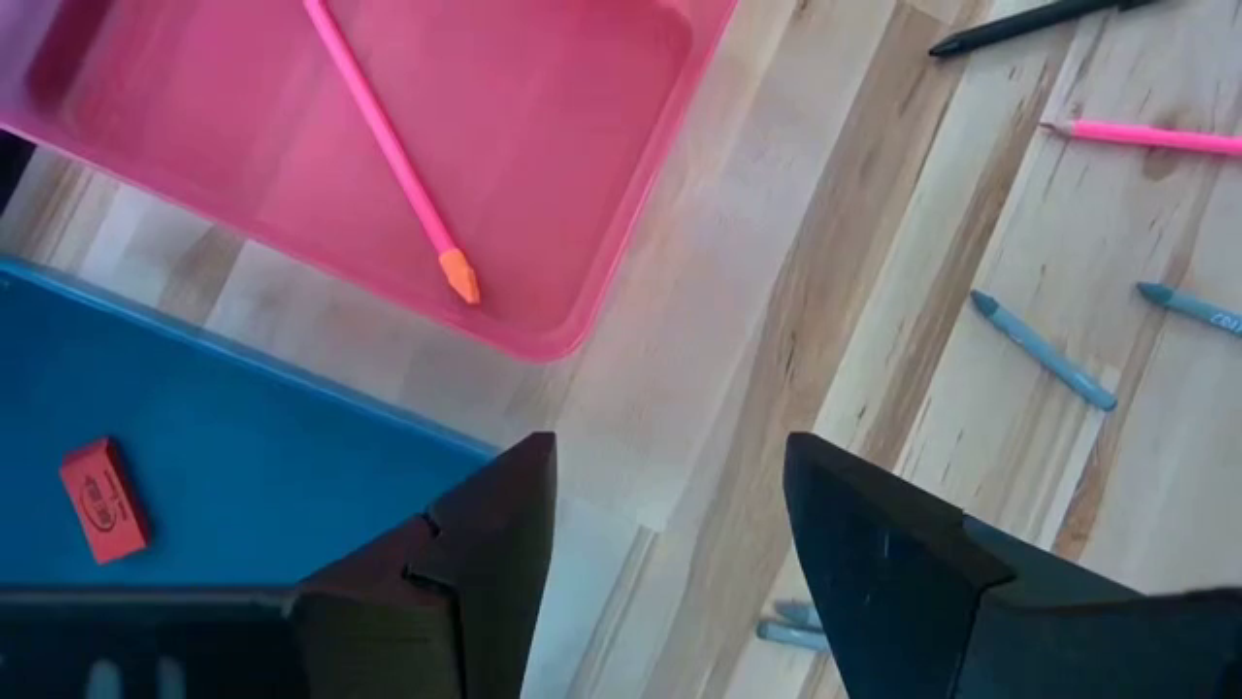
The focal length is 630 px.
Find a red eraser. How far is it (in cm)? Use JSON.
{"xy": [101, 499], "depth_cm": 26.0}
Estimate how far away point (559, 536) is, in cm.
28.2
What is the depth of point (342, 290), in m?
0.277
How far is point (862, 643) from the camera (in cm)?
8.0
